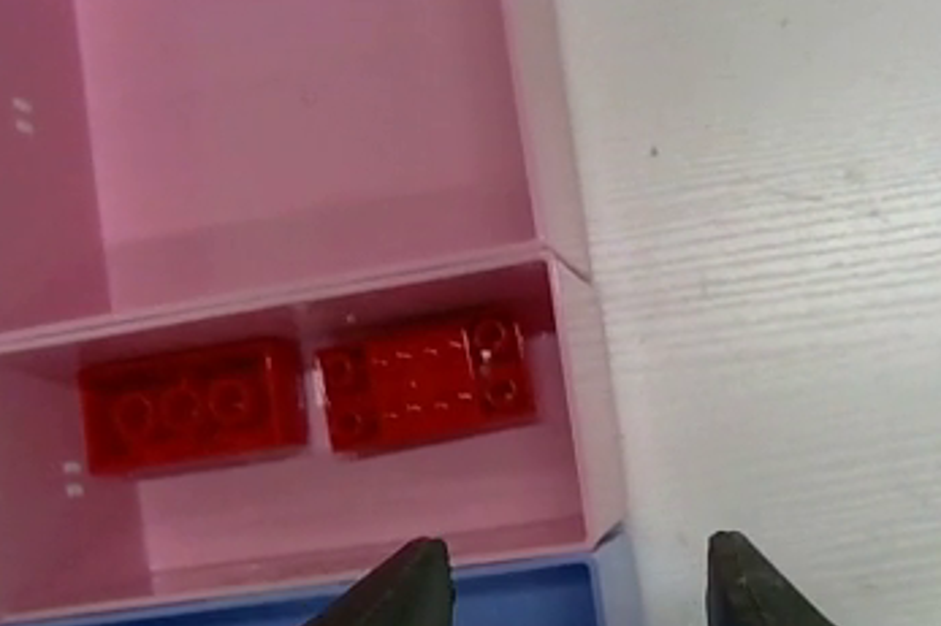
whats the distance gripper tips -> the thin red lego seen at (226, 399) About 8 inches straight-line.
